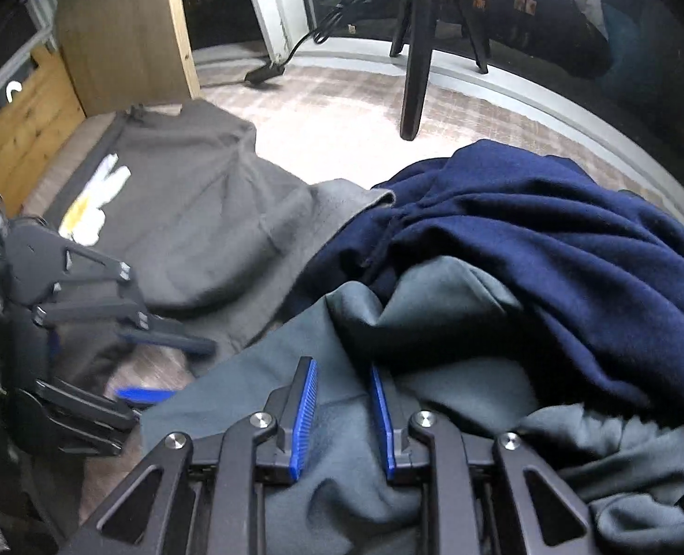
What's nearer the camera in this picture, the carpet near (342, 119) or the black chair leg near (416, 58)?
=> black chair leg
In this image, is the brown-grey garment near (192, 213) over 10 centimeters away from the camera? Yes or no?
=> yes
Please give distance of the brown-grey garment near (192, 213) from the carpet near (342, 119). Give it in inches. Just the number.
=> 5.9
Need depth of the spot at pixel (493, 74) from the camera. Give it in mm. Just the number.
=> 242
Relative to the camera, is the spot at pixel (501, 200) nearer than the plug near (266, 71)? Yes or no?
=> yes
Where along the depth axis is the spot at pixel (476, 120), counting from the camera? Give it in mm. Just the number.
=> 216
